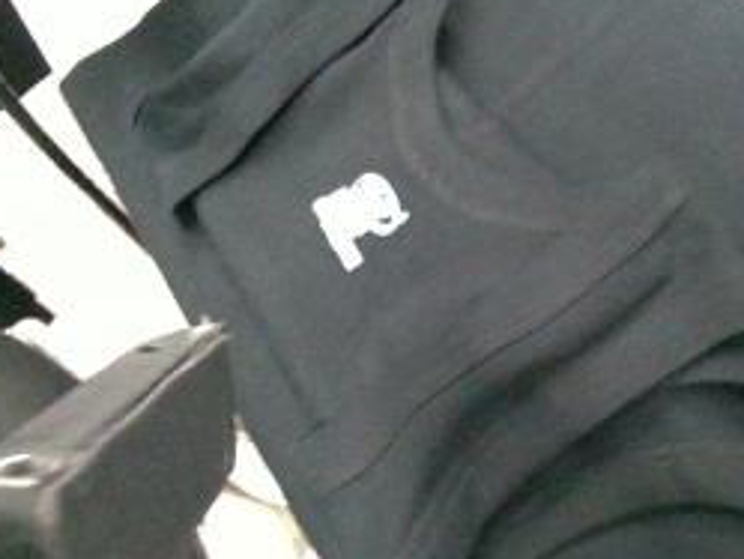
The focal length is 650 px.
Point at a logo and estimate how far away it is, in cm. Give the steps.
Position in the image: (357, 219)
Opposite edges: (326, 239), (399, 198)
Size in the image = sqrt((399 - 326)**2 + (239 - 198)**2) = 84 px
Physical size ~ 2.6 cm
Depth = focal length * physical size / size in the image = 650 * 2.6 / 84 = 20.1 cm
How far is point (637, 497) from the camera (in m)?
0.16
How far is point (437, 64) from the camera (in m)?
0.22
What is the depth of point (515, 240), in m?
0.18
